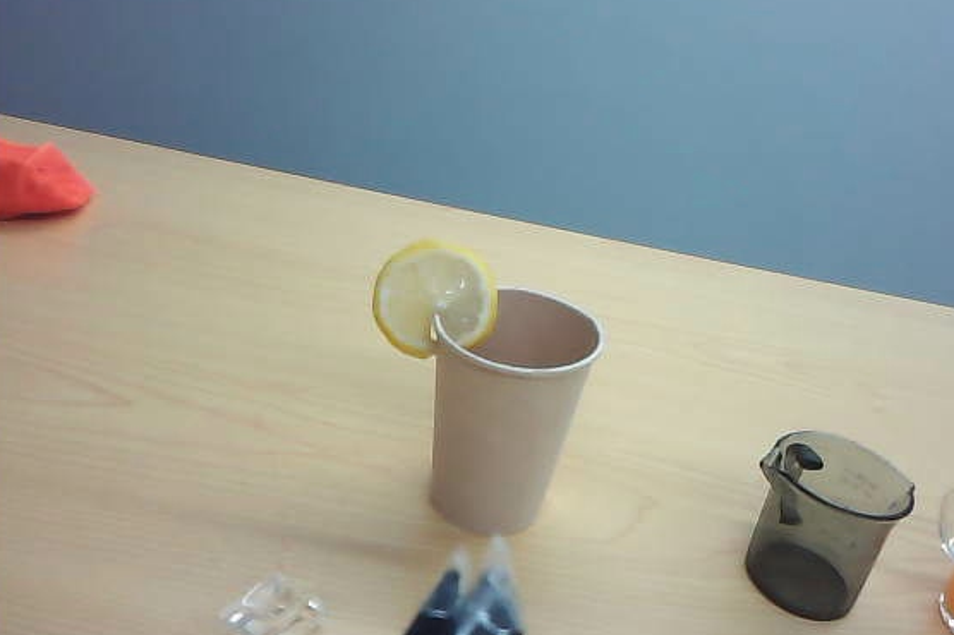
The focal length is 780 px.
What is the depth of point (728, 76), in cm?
68.3
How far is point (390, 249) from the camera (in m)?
0.609
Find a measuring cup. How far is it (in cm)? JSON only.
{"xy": [839, 520], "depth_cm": 31.3}
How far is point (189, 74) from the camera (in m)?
0.728
